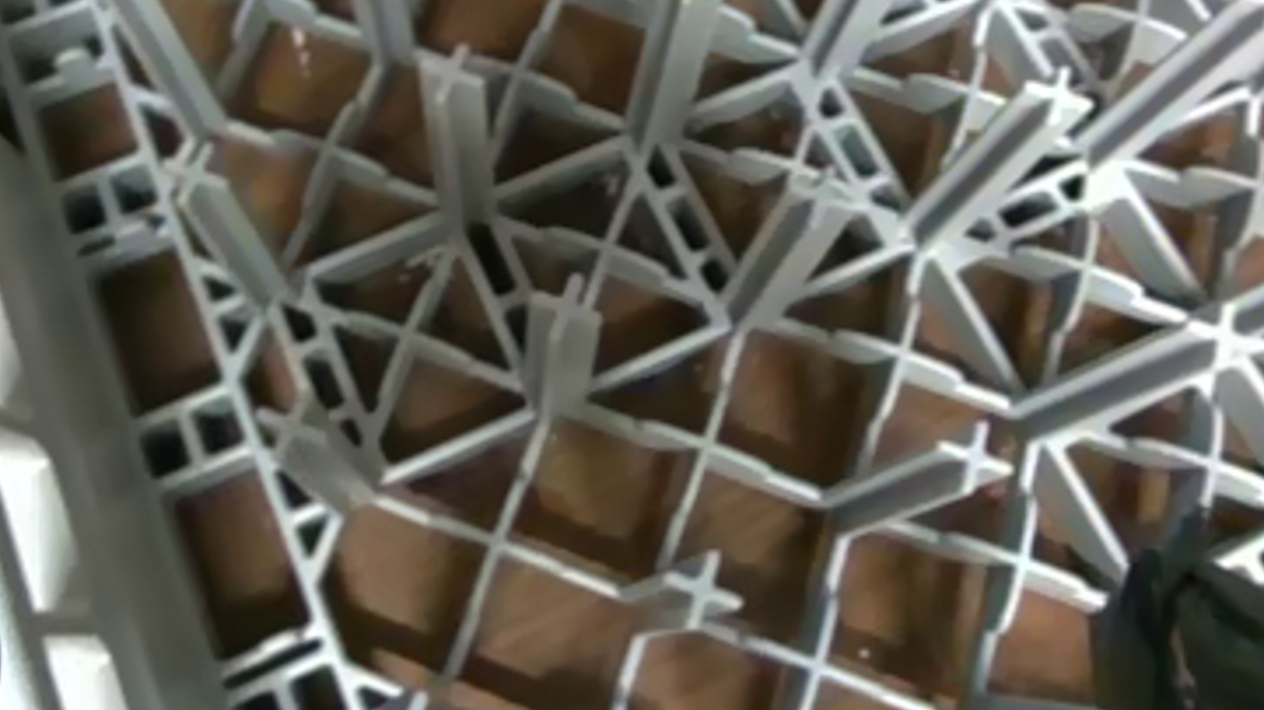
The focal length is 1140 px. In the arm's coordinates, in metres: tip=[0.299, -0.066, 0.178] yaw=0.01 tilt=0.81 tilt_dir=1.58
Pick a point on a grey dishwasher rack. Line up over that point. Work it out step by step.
Grey dishwasher rack: pixel (575, 243)
Going straight down, the gripper lands at: (531, 681)
Offset right in the picture ≈ 0.010 m
Offset up in the picture ≈ 0.102 m
Picture right, in the arm's axes = (cos(yaw), sin(yaw)) = (cos(0.01), sin(0.01)) = (1.000, 0.010)
Picture up, in the arm's axes = (-sin(yaw), cos(yaw)) = (-0.010, 1.000)
Move = offset right × picture right + offset up × picture up = 0.010 × (1.000, 0.010) + 0.102 × (-0.010, 1.000) = (0.009, 0.102) m
Target = tip + move = (0.299, -0.066) + (0.009, 0.102) = (0.308, 0.036) m
Distance to move = √(0.009² + 0.102²) = 0.102 m
Lined up before the move (within 0.02 m)? 0.102 ≥ 0.02, so no
